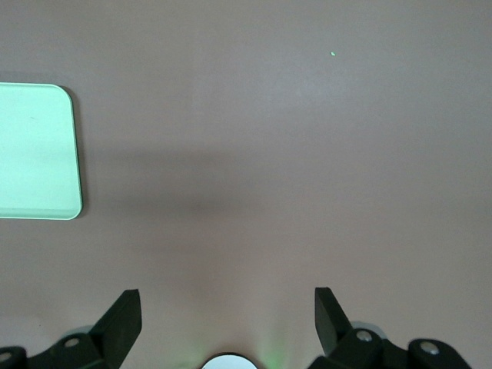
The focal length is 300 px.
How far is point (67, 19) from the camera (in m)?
0.525
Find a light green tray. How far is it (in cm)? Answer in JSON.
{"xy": [40, 181], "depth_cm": 59.6}
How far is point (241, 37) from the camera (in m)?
0.529
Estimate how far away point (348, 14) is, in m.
0.517
